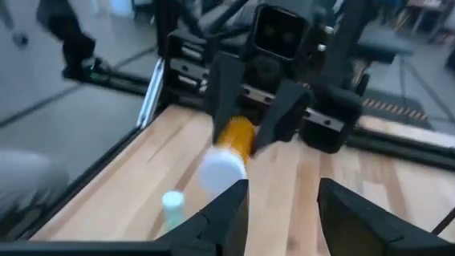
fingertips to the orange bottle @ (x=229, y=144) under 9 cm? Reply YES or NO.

YES

